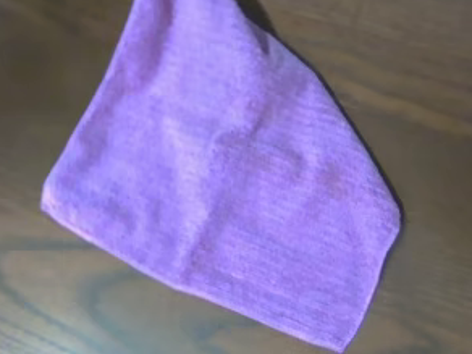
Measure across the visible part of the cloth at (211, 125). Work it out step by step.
Physical size ≈ 26.9 cm
Edge pixels: (102, 80), (393, 202)
Size in pixels = √((393 - 102)² + (202 - 80)²) = 316 px
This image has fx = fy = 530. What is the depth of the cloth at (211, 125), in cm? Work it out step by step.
Distance from the camera = focal length × physical size / size in pixels = 530 × 26.9 / 316 = 45.1 cm
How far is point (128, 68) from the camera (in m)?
0.453
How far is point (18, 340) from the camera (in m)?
0.419
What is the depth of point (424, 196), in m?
0.438
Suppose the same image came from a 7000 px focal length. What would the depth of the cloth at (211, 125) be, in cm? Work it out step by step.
Distance from the camera = focal length × physical size / size in pixels = 7000 × 26.9 / 316 = 595.9 cm
